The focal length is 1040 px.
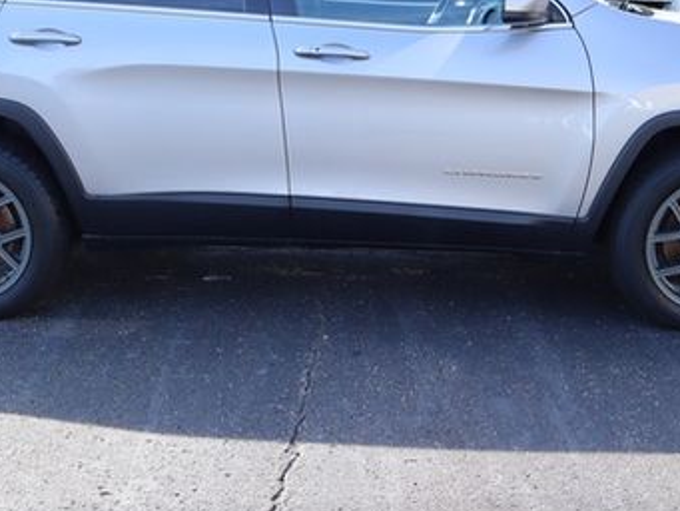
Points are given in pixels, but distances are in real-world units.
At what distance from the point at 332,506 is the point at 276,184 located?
1.64m

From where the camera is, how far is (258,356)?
425 cm

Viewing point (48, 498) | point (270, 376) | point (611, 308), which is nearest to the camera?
point (48, 498)

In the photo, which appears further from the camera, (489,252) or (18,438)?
(489,252)

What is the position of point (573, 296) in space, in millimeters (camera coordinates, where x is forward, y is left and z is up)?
(5027, -1112, -193)

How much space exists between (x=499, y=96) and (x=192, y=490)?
204 cm

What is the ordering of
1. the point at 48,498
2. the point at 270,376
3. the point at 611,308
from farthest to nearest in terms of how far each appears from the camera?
the point at 611,308
the point at 270,376
the point at 48,498

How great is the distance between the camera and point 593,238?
4.47 meters

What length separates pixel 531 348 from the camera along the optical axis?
4377 mm

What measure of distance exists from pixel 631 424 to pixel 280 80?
6.23ft

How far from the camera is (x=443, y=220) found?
437 centimetres

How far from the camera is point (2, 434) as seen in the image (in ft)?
11.7

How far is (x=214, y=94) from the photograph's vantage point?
4289mm

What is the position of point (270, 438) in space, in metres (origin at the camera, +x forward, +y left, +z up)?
(3.56, 0.24, -0.62)

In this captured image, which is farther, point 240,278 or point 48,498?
point 240,278

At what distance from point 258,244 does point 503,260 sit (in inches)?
61.8

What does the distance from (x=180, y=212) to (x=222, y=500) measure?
159cm

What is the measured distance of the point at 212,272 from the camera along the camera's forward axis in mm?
5331

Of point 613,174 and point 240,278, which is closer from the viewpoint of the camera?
point 613,174

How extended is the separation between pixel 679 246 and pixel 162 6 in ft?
7.97

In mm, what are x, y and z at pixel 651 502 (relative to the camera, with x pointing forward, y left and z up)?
(3192, -933, -738)

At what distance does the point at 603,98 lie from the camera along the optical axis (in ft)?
14.0

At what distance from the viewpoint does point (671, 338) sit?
4506 mm
